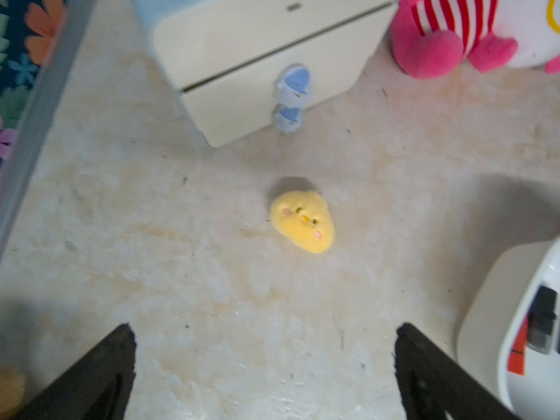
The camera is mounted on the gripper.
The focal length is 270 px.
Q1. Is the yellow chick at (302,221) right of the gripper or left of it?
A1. For the yellow chick at (302,221), it's right.

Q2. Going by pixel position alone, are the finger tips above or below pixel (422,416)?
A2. The finger tips appear above pixel (422,416) in the frame.

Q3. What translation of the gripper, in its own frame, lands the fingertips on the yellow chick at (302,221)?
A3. Move the gripper 2.5 cm to the right, 5.2 cm down and 14.3 cm forward.

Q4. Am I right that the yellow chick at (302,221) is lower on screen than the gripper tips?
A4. No.

